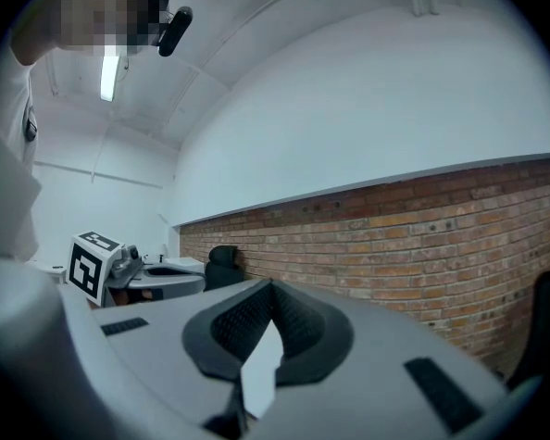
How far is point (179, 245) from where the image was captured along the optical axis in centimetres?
216.8

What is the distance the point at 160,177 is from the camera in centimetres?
205.6

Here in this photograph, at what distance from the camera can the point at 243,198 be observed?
0.92 meters

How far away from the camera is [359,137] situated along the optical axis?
0.50 m

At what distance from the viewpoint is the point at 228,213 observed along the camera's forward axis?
43.25 inches

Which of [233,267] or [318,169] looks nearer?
[318,169]

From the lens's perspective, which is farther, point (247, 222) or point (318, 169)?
point (247, 222)

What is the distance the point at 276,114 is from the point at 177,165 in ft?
7.85

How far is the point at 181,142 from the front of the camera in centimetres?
226.2

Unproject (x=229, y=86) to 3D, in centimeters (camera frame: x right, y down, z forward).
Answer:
(-56.9, -160.4, 124.6)

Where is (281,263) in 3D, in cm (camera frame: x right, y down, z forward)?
(4.3, 27.5, 86.3)

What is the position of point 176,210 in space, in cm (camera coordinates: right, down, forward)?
(-152.9, -13.0, 192.3)

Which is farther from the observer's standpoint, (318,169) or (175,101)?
(175,101)

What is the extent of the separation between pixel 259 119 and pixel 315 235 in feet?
3.00

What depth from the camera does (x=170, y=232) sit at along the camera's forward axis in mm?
2105

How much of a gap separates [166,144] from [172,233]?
1.71 meters

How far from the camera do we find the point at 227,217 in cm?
126.4

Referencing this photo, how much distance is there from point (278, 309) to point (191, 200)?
5.857ft

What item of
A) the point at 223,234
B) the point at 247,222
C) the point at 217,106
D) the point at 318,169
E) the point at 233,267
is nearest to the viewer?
the point at 318,169

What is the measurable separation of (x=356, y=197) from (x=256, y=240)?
0.71 meters

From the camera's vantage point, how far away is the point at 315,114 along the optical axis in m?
0.63

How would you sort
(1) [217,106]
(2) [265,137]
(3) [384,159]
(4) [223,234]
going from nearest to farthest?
1. (3) [384,159]
2. (2) [265,137]
3. (4) [223,234]
4. (1) [217,106]

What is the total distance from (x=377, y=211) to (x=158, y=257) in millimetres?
2849
